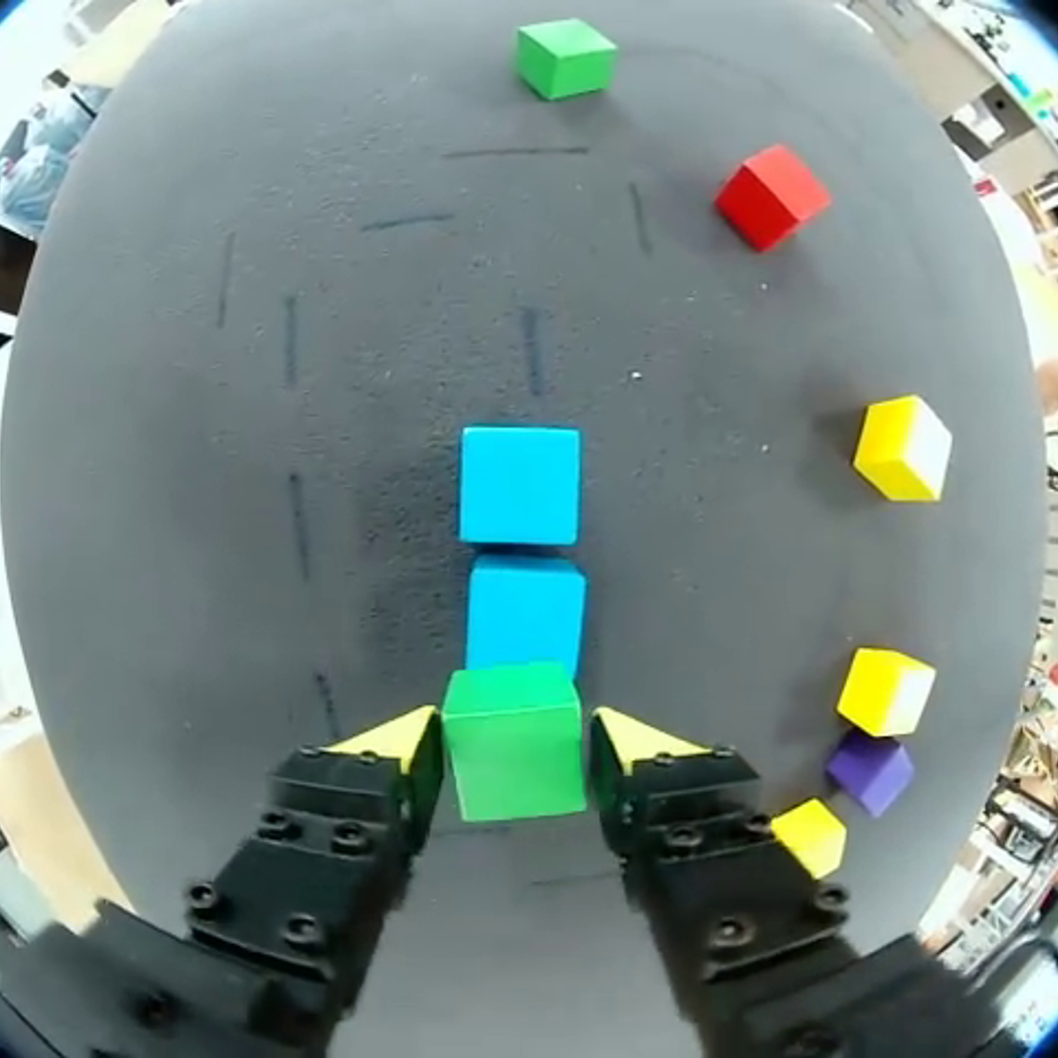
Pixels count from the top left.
If you spun the picture half a turn, which of the blue cube @ (521, 472) or the green cube @ (510, 715) would sit lower in the frame?
(a) the green cube
(b) the blue cube

(b)

As the camera sees it, on which side, right or left, is the yellow cube @ (887, 684) free to be touched without a sideways swipe also catching the green cube @ (510, 715)?
(a) right
(b) left

(a)

If pixel size alone were used to judge real size, would that method overestimate or underestimate the purple cube @ (873, 770) relative to the green cube @ (510, 715)?
(a) overestimate
(b) underestimate

(b)

Tap the purple cube @ (873, 770) on its left side, camera view. Does the purple cube @ (873, 770) end up closer or farther, relative to the green cube @ (510, 715)?
(a) farther
(b) closer

(a)

Starting at the purple cube @ (873, 770) and applying the offset to the blue cube @ (521, 472) twice, on which side of the blue cube @ (521, 472) do you land, left or right?
(a) right
(b) left

(b)

If the camera pans steadily, which direction, right or left, makes the yellow cube @ (887, 684) drop out of view soonest?
(a) left
(b) right

(a)

